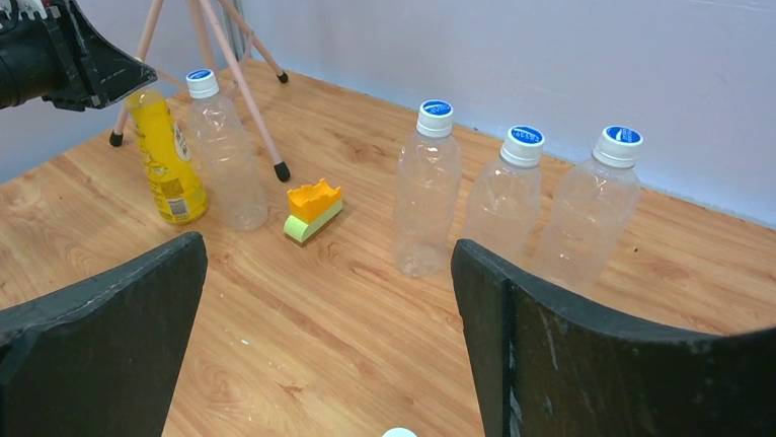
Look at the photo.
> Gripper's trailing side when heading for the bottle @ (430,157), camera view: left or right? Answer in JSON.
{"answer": "left"}
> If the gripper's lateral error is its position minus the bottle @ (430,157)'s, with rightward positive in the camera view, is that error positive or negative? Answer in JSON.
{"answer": "negative"}
